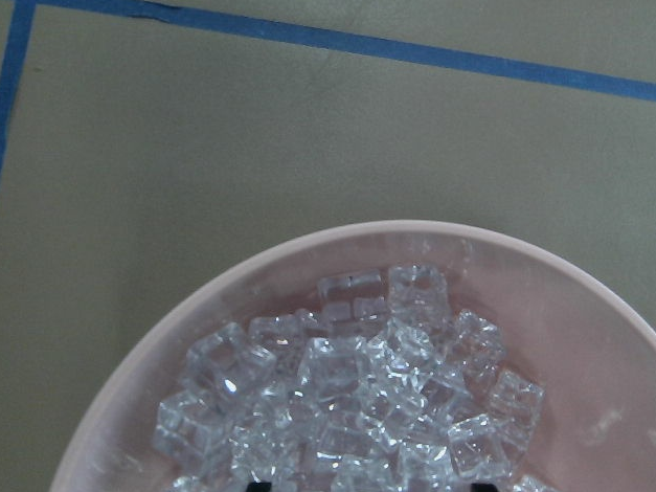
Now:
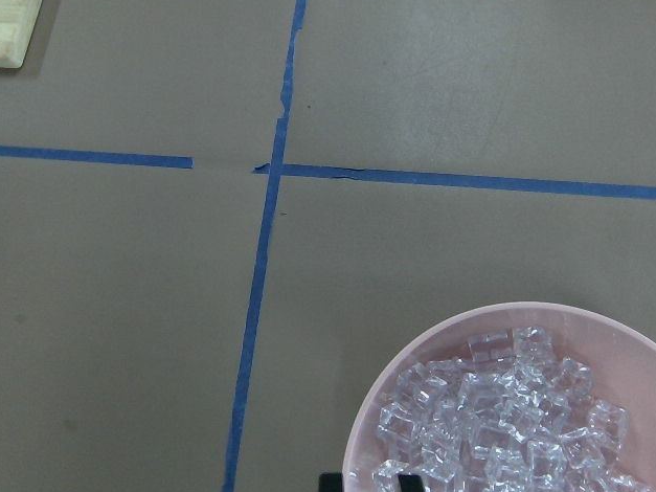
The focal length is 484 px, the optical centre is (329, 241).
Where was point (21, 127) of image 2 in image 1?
out of view
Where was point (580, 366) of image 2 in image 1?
[483, 325]
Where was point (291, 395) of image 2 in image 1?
[40, 368]
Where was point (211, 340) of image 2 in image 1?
out of view
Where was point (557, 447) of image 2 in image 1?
[442, 452]
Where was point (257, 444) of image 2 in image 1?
out of view
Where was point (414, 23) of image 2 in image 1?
out of view
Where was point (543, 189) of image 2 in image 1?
[450, 64]
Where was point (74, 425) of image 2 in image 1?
out of view
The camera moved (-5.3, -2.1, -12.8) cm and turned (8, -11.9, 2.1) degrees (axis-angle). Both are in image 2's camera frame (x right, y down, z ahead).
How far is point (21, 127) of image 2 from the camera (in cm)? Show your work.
Match in image 1: out of view, so can't triangulate
Depth ≈ 43.8 cm
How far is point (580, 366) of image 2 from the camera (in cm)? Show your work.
Match in image 1: (483, 325)
Lens distortion: small
With the camera's turn undone = (483, 325) rotated by (-8, 11.9, -2.1) degrees = (617, 401)
Disparity in x = 617 − 580 = 37 px
Pixels from centre = 617 − 329 = 288 px
Depth = (focal length × move right − pixels from centre × move ahead) / disparity = (484 × (-5.3) − 288 × (-12.8)) / 37 = (-2565.2 − (-3686.4)) / 37 = 1121.2 / 37 = 30.3 cm
